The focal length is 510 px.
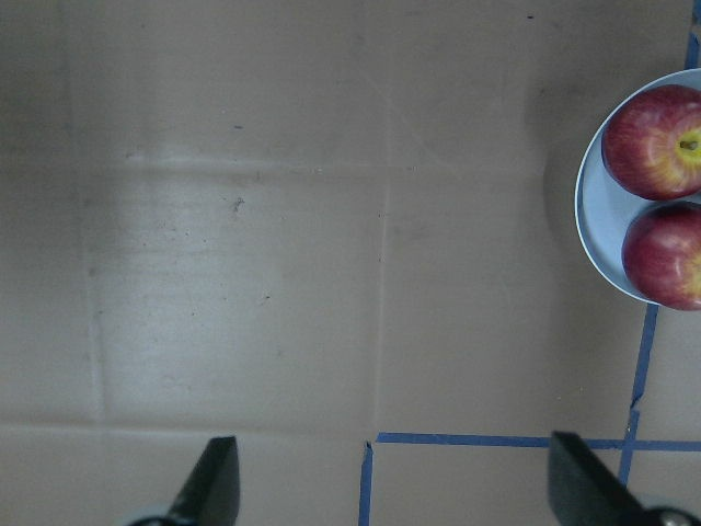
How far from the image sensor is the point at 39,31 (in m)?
0.390

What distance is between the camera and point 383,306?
1.423 feet

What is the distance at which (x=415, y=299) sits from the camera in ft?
1.419

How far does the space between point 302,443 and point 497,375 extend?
184 millimetres

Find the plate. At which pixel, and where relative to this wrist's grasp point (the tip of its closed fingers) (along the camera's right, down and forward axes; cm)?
[592, 209], offset (18.1, -10.0, 24.9)

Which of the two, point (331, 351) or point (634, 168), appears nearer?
point (634, 168)

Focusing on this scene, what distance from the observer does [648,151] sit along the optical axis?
341mm

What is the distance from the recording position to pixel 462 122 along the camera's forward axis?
0.402m

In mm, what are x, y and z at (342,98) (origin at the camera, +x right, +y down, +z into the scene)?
(-8, -129, 399)

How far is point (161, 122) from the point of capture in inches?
15.90

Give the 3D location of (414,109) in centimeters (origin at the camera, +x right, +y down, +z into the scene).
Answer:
(4.9, -12.1, 40.1)

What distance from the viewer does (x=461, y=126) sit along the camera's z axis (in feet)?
1.323

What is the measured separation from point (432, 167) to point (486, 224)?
0.214ft

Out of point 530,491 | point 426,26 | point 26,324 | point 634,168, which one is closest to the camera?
point 634,168

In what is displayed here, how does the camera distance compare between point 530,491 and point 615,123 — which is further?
point 530,491

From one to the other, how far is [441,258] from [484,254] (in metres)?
0.035

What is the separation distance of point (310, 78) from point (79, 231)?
228mm

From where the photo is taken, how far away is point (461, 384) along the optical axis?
447 millimetres
